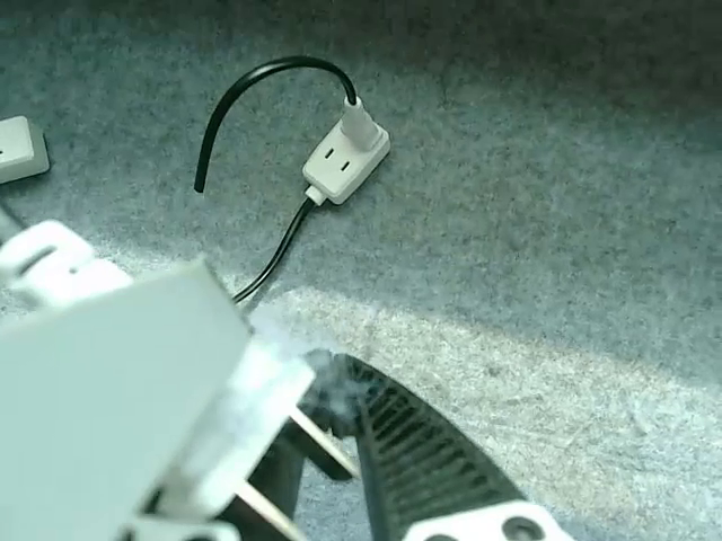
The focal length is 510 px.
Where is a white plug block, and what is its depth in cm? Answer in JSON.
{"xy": [24, 152], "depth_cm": 30.6}
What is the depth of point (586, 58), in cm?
31.0
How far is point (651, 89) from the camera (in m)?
0.305
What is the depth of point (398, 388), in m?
0.113
